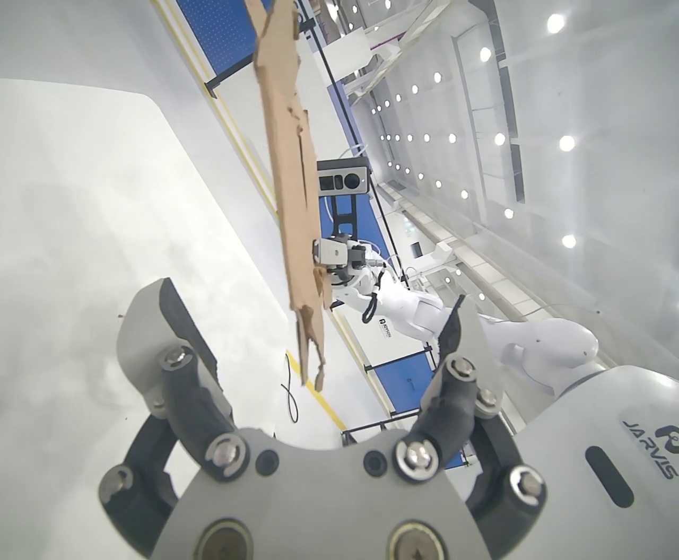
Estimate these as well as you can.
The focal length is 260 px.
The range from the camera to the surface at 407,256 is 659.7 centimeters.
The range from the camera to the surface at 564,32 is 253.0 centimeters.
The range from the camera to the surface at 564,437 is 31.1 centimeters.
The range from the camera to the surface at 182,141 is 163.5 centimeters.
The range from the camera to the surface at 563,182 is 350.2 centimeters.
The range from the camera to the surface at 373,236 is 308.5 centimeters.
